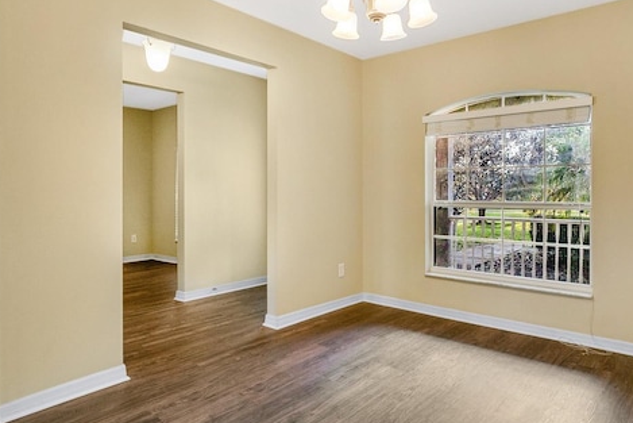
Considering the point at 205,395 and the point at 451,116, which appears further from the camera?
the point at 451,116

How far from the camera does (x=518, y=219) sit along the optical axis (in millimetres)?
3827

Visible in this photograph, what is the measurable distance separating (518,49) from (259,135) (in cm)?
315

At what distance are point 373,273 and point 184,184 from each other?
236 cm

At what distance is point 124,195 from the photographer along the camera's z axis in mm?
7274

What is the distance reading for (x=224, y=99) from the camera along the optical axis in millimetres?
5059

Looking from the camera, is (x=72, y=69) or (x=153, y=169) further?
(x=153, y=169)

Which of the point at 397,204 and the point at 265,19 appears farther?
the point at 397,204

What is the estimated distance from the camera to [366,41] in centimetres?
399

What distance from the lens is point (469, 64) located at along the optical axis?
390cm

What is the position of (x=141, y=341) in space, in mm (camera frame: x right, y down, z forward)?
(-1435, 1056, 3398)

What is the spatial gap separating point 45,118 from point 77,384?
1.56m

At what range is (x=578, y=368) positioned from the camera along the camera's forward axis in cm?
298

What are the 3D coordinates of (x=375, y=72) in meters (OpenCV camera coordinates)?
(0.65, -1.52, 4.54)

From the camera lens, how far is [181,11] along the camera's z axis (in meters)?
2.92

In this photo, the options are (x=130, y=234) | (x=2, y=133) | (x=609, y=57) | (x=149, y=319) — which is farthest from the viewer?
(x=130, y=234)

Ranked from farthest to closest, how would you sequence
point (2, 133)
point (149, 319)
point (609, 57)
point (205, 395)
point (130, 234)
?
point (130, 234), point (149, 319), point (609, 57), point (205, 395), point (2, 133)

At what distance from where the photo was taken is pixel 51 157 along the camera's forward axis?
231 centimetres

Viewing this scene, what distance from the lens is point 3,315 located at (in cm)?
216

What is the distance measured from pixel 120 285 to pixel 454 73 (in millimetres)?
3408

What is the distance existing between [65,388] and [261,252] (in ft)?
10.9

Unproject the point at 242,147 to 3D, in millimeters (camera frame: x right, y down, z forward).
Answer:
(-958, -819, 5313)

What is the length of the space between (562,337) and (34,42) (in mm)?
4260
